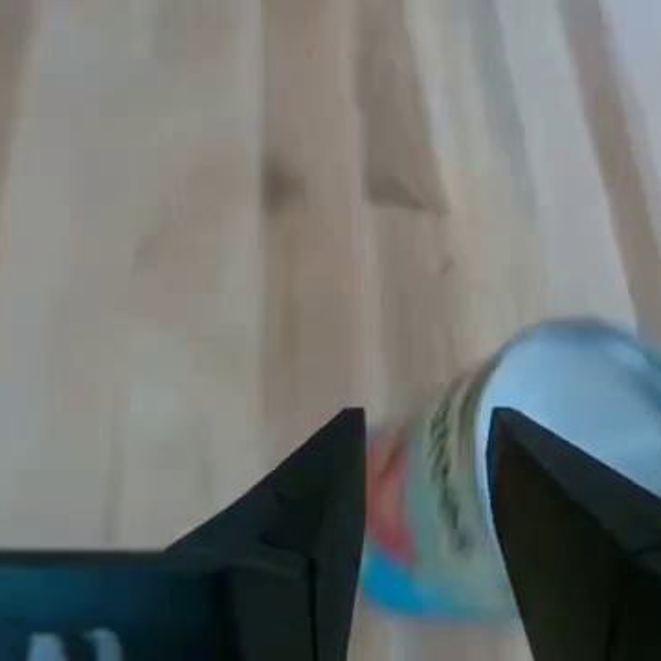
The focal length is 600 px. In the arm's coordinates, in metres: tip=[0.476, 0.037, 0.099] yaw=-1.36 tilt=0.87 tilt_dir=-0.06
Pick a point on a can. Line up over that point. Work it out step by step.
Can: pixel (593, 384)
Where the gripper would land: (310, 524)
Gap right in the image ≈ 0.041 m
Gap up in the image ≈ 0.017 m
Image right, in the arm's axes = (cos(yaw), sin(yaw)) = (cos(-1.36), sin(-1.36)) = (0.209, -0.978)
Image up, in the arm's axes = (-sin(yaw), cos(yaw)) = (0.978, 0.209)
Move = gap right × image right + gap up × image up = 0.041 × (0.209, -0.978) + 0.017 × (0.978, 0.209) = (0.025, -0.037) m
Goal = tip + move = (0.476, 0.037) + (0.025, -0.037) = (0.501, 0.000) m
Length of the move = √(0.025² + (-0.037)²) = 0.045 m
Lined up to begin with (within 0.02 m)? 0.045 ≥ 0.02, so no
